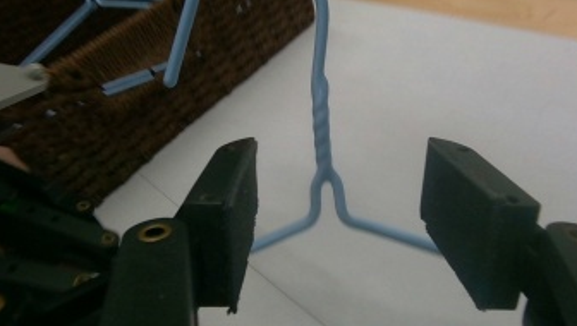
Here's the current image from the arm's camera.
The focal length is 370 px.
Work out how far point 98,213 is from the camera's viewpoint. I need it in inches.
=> approx. 12 in
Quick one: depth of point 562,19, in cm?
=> approx. 34 cm
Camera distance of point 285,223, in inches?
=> approx. 10 in
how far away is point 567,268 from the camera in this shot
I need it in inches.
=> approx. 2 in
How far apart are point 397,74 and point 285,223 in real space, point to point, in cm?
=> approx. 17 cm
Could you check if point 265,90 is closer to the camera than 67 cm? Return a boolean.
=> true
